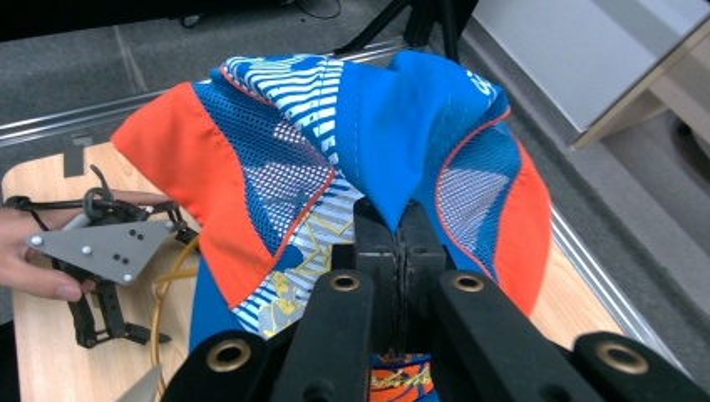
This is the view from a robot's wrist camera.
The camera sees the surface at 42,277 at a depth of 282mm.
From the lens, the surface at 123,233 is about 277mm away.
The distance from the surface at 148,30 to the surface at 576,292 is 1615mm.
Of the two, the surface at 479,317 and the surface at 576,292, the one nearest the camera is the surface at 479,317.
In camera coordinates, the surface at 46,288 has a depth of 281mm.
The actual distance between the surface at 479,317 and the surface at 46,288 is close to 344mm.
